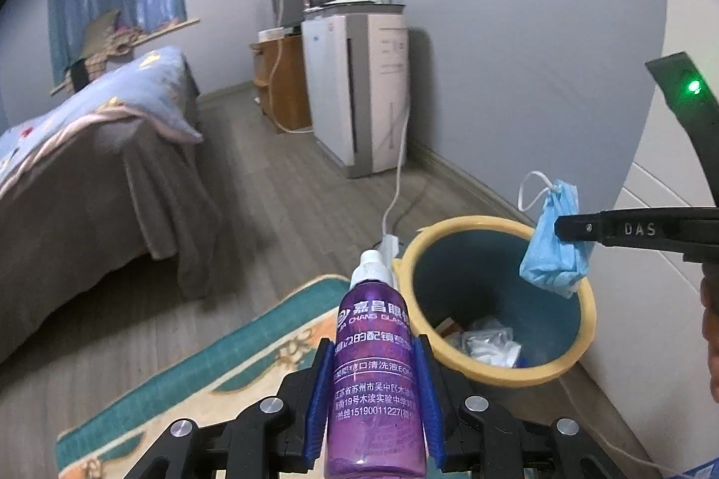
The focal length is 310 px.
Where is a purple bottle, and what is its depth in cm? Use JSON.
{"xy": [374, 391], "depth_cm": 9.2}
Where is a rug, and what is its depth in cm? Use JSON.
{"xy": [225, 370], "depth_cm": 29.9}
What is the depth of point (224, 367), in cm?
30.0
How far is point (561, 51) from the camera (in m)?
0.43
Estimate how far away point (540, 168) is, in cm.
64.8
